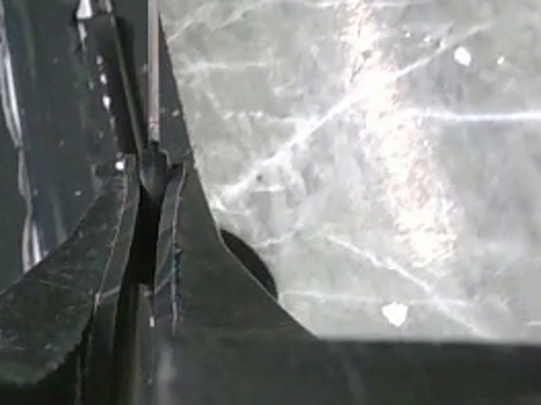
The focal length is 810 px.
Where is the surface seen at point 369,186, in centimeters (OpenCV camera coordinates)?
(4.1, -0.8, 34.7)

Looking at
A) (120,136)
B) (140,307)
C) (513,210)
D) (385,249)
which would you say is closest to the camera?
(140,307)

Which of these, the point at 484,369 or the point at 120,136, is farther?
the point at 120,136

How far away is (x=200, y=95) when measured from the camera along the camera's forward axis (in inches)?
15.52

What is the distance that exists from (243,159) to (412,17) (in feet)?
0.324

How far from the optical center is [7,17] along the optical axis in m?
0.464

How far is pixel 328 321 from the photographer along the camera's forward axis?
1.140ft

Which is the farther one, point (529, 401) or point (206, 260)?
point (206, 260)

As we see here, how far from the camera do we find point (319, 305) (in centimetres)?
35.1

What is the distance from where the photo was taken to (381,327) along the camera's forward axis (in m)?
0.337

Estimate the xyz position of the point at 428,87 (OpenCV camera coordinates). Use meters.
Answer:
(0.065, -0.048, 0.339)

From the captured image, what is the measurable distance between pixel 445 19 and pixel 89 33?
196 mm

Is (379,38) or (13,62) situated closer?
(379,38)

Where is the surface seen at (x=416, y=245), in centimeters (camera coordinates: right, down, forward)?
(5.7, 1.6, 33.4)

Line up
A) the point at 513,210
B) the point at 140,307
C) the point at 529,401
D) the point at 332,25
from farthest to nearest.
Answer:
the point at 332,25
the point at 513,210
the point at 140,307
the point at 529,401

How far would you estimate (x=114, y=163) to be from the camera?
0.413 meters

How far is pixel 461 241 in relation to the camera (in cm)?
32.6

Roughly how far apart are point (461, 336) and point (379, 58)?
0.118m

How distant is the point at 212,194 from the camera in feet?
1.258

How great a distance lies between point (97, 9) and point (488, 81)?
0.726 ft

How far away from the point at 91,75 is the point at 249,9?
100mm

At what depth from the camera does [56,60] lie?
0.442 metres

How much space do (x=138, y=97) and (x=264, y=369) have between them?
0.400 meters
